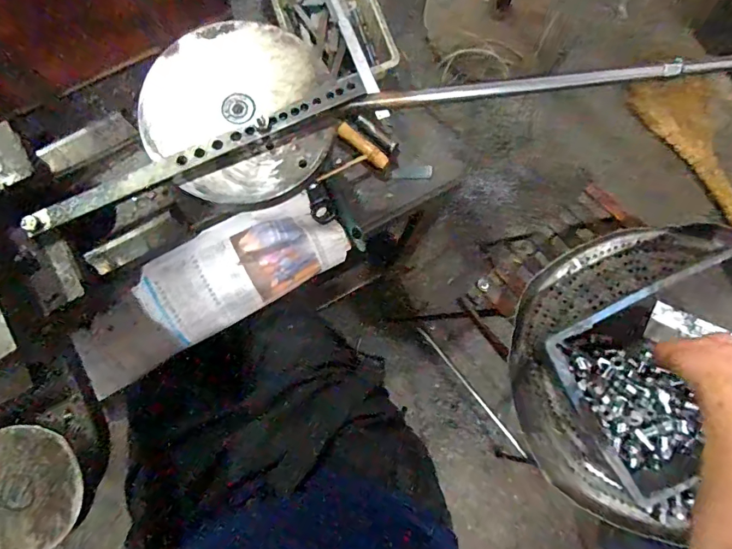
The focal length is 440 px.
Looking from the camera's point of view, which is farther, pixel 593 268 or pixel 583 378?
pixel 593 268

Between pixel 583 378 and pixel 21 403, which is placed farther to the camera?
pixel 583 378

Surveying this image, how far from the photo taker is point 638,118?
4.277ft

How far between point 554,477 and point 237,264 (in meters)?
0.476

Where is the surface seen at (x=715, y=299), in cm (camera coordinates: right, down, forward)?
(44.4, 3.2, 58.7)

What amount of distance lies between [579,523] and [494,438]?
0.294m

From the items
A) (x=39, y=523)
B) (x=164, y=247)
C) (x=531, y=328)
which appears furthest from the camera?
(x=531, y=328)

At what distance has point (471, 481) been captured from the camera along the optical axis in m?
1.164

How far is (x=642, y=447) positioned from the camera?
0.529 meters

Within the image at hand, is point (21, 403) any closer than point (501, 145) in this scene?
Yes

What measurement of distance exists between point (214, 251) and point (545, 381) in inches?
17.97

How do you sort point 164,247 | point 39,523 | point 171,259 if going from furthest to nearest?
point 171,259
point 164,247
point 39,523

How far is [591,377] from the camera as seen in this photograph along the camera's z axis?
53.4cm

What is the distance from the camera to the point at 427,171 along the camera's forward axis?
56.7cm

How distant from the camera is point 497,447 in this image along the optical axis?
3.809 ft

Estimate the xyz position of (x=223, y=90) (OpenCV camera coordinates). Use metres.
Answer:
(-0.144, -0.186, 0.436)

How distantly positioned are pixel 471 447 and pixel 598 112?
1.013m

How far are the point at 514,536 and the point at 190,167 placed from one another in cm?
120.3

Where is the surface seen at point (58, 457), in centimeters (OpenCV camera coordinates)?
(-24.3, 14.5, 32.8)

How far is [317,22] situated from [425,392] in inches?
36.78

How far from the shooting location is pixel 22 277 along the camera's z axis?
350mm

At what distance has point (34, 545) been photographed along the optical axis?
1.040 feet

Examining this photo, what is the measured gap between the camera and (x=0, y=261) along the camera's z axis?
0.340 metres
